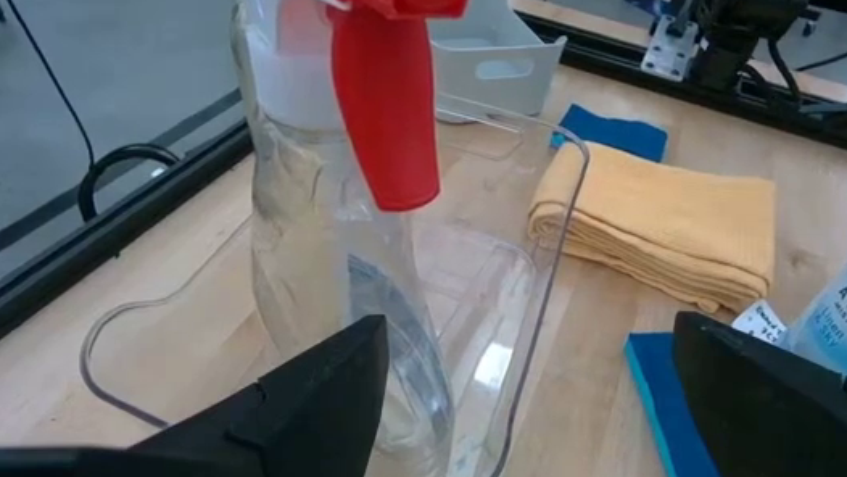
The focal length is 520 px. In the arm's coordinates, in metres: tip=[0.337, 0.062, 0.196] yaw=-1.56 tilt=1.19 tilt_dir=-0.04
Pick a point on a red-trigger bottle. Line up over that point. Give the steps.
Red-trigger bottle: pixel (347, 186)
Where the gripper would land: below the image
Error right in the image ≈ -0.045 m
Error up in the image ≈ 0.040 m
Image right, in the arm's axes = (cos(yaw), sin(yaw)) = (cos(-1.56), sin(-1.56)) = (0.011, -1.000)
Image up, in the arm's axes = (-sin(yaw), cos(yaw)) = (1.000, 0.011)
Move = error right × image right + error up × image up = -0.045 × (0.011, -1.000) + 0.040 × (1.000, 0.011) = (0.040, 0.045) m
New position = tip + move = (0.337, 0.062) + (0.040, 0.045) = (0.377, 0.107) m
Distance to move = √(0.040² + 0.045²) = 0.060 m
Lined up before moving (within 0.02 m)? 0.060 ≥ 0.02, so no
